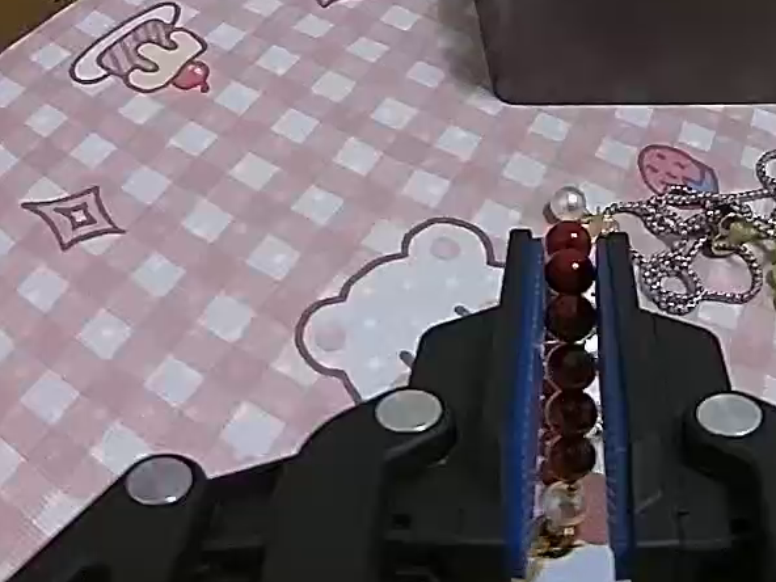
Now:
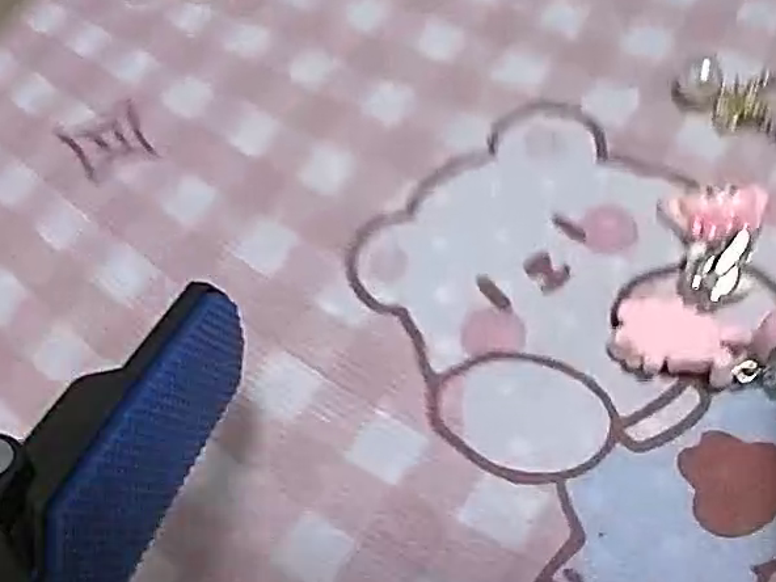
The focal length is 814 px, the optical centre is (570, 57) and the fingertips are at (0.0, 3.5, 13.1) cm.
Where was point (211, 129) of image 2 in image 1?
[169, 214]
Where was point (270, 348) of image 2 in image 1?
[239, 400]
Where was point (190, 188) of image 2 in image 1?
[156, 264]
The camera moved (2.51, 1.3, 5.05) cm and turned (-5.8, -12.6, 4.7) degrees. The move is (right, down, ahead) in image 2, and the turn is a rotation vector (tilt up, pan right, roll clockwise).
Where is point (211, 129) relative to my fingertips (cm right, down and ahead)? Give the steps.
Match in image 1: (169, 214)
Lens distortion: too large to triangulate
Depth by eye ≈ 18.9 cm
Right of the camera ≈ -9.0 cm
Down from the camera ≈ 1.8 cm
From the fingertips = (right, down, depth) − fingertips = (-9.0, 1.8, 18.9) − (0.0, 3.5, 13.1) = (-9.0, -1.7, 5.8) cm
If I closed now, would that point be between the fingertips? no
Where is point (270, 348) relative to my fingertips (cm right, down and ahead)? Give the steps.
Match in image 1: (239, 400)
Lens distortion: too large to triangulate
Depth by eye ≈ 14.7 cm
Right of the camera ≈ -6.0 cm
Down from the camera ≈ 5.8 cm
From the fingertips = (right, down, depth) − fingertips = (-6.0, 5.8, 14.7) − (0.0, 3.5, 13.1) = (-6.0, 2.3, 1.6) cm
If I closed now, would that point be between the fingertips? no
